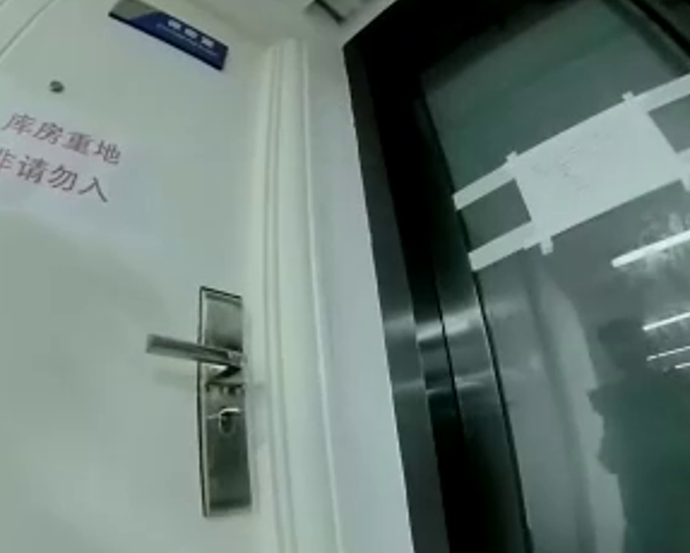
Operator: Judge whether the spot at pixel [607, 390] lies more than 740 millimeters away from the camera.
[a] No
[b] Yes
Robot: [a] No
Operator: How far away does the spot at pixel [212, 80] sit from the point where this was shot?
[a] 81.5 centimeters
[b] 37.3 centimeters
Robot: [a] 81.5 centimeters
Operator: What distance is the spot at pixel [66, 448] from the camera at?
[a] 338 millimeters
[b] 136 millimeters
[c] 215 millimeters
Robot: [a] 338 millimeters
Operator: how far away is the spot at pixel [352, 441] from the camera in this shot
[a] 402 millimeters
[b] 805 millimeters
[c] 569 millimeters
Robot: [c] 569 millimeters
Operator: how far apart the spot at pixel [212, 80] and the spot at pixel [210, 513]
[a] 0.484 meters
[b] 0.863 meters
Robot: [b] 0.863 meters
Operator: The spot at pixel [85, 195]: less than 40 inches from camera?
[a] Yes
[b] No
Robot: [a] Yes
